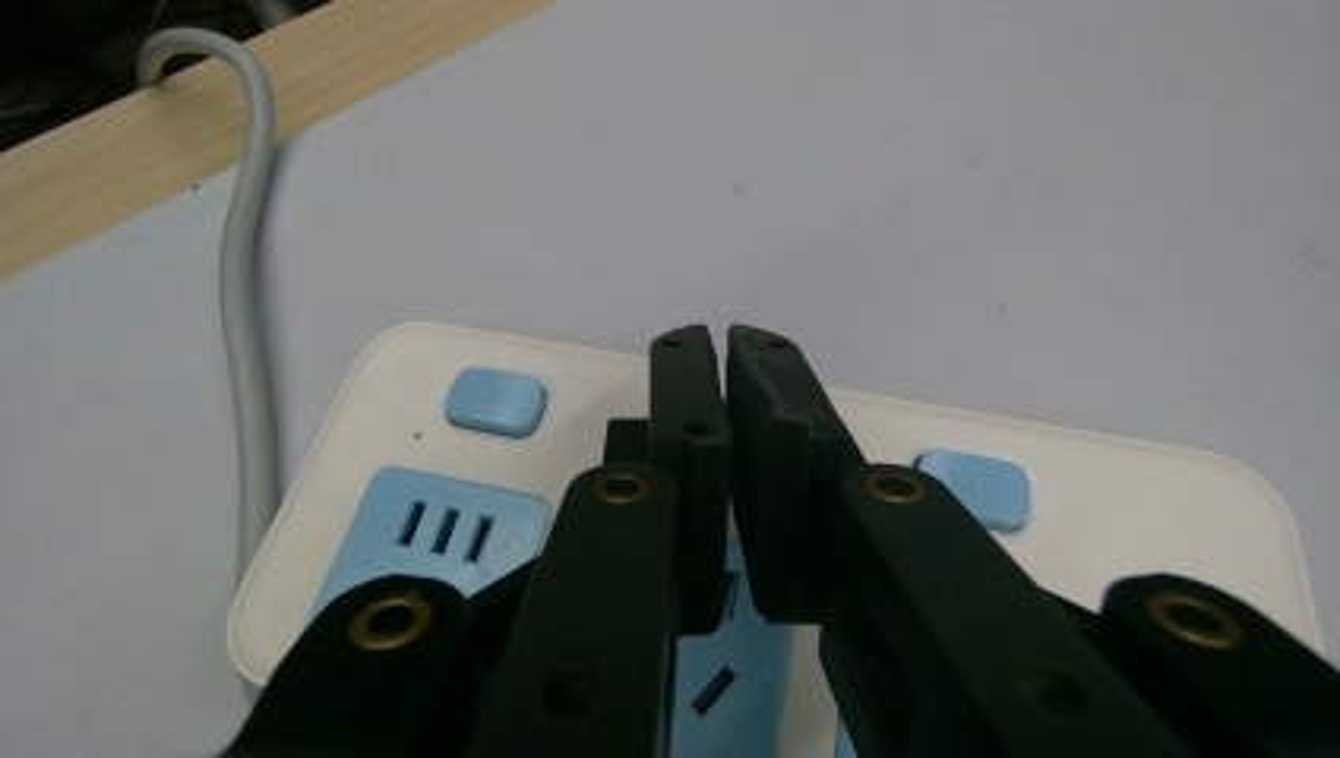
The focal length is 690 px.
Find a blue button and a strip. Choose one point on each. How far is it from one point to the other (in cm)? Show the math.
Blue button: pixel (494, 399), depth ~ 12.6 cm
Strip: pixel (1139, 506), depth ~ 11.1 cm
Gap across the image ~ 11.0 cm
Depth gap = 12.6 - 11.1 = 1.5 cm
Straight-line distance = sqrt(gap across the image**2 + depth gap**2) = sqrt(11.0**2 + 1.5**2) = 11.1 cm
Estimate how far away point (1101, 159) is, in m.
0.186
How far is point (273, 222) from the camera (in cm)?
19.5
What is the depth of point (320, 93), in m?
0.252
